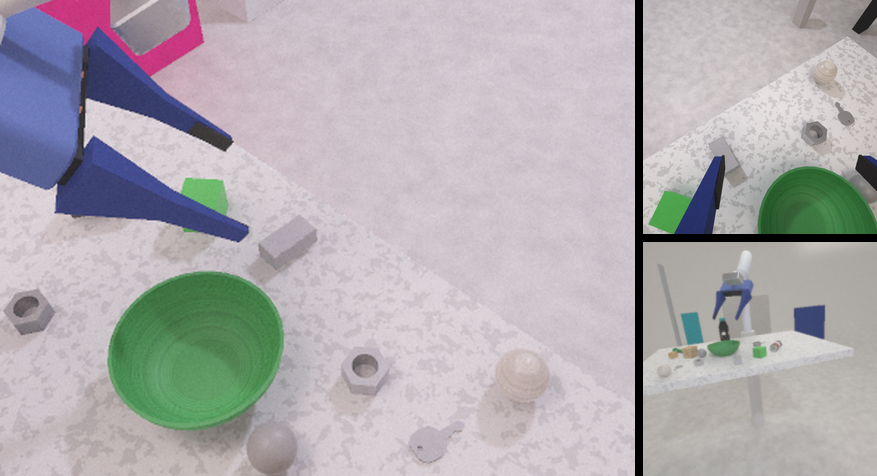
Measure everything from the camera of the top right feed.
**how much to nudge the hand left or right for the key
Give it in mm. No need to be exact. Format: JSON Positive means right.**
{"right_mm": 139}

**The nut sideways from the fingers: how far, in mm? No need to be exact. Format: JSON Use signs: + is right.**
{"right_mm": 88}

**In the wrist-mounted camera's picture, how far above or below the tool's aim does the bowl appear, in mm? No need to be exact. Format: JSON Positive means down.**
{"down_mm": 125}

